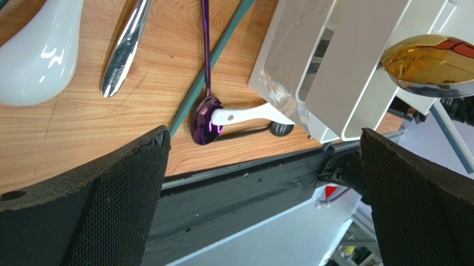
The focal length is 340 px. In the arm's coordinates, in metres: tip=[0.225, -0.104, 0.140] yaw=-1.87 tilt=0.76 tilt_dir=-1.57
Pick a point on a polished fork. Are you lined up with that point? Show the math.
Polished fork: at (136, 26)
Going straight down, the gripper lands at: (135, 27)
Offset right in the picture ~ 0.001 m
Offset up in the picture ~ 0.000 m
Picture right, in the arm's axes = (cos(yaw), sin(yaw)) = (cos(-1.87), sin(-1.87)) = (-0.295, -0.956)
Picture up, in the arm's axes = (-sin(yaw), cos(yaw)) = (0.956, -0.295)
Move = offset right * picture right + offset up * picture up = 0.001 * (-0.295, -0.956) + 0.000 * (0.956, -0.295) = (0.000, -0.001) m
Goal = tip + move = (0.225, -0.104) + (0.000, -0.001) = (0.225, -0.105) m
Distance to move = sqrt(0.000**2 + (-0.001)**2) = 0.001 m
Lined up (within 0.02 m)? 0.001 < 0.02, so yes
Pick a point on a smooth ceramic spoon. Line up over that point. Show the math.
Smooth ceramic spoon: at (47, 49)
Going straight down, the gripper lands at: (135, 27)
Offset right in the picture ~ -0.054 m
Offset up in the picture ~ 0.010 m (as if seen from straight overhead; perspective puts the point's pixel below the landing spot)
Picture right, in the arm's axes = (cos(yaw), sin(yaw)) = (cos(-1.87), sin(-1.87)) = (-0.295, -0.956)
Picture up, in the arm's axes = (-sin(yaw), cos(yaw)) = (0.956, -0.295)
Move = offset right * picture right + offset up * picture up = -0.054 * (-0.295, -0.956) + 0.010 * (0.956, -0.295) = (0.025, 0.049) m
Goal = tip + move = (0.225, -0.104) + (0.025, 0.049) = (0.250, -0.055) m
Distance to move = sqrt(0.025**2 + 0.049**2) = 0.055 m
Lined up before the move (within 0.02 m)? 0.055 >= 0.02, so no
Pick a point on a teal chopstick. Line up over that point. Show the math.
Teal chopstick: at (229, 34)
Going straight down, the gripper lands at: (135, 27)
Offset right in the picture ~ 0.079 m
Offset up in the picture ~ -0.034 m
Picture right, in the arm's axes = (cos(yaw), sin(yaw)) = (cos(-1.87), sin(-1.87)) = (-0.295, -0.956)
Picture up, in the arm's axes = (-sin(yaw), cos(yaw)) = (0.956, -0.295)
Move = offset right * picture right + offset up * picture up = 0.079 * (-0.295, -0.956) + (-0.034) * (0.956, -0.295) = (-0.056, -0.065) m
Goal = tip + move = (0.225, -0.104) + (-0.056, -0.065) = (0.169, -0.169) m
Distance to move = sqrt((-0.056)**2 + (-0.065)**2) = 0.086 m
Lined up before the move (within 0.02 m)? 0.086 >= 0.02, so no
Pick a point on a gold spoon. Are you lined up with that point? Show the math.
Gold spoon: at (438, 65)
Going straight down, the gripper lands at: (135, 27)
Offset right in the picture ~ 0.099 m
Offset up in the picture ~ 0.008 m (as if seen from straight overhead; perspective puts the point's pixel below the landing spot)
Picture right, in the arm's axes = (cos(yaw), sin(yaw)) = (cos(-1.87), sin(-1.87)) = (-0.295, -0.956)
Picture up, in the arm's axes = (-sin(yaw), cos(yaw)) = (0.956, -0.295)
Move = offset right * picture right + offset up * picture up = 0.099 * (-0.295, -0.956) + 0.008 * (0.956, -0.295) = (-0.022, -0.097) m
Goal = tip + move = (0.225, -0.104) + (-0.022, -0.097) = (0.203, -0.201) m
Distance to move = sqrt((-0.022)**2 + (-0.097)**2) = 0.099 m
Lined up (within 0.02 m)? 0.099 >= 0.02, so no
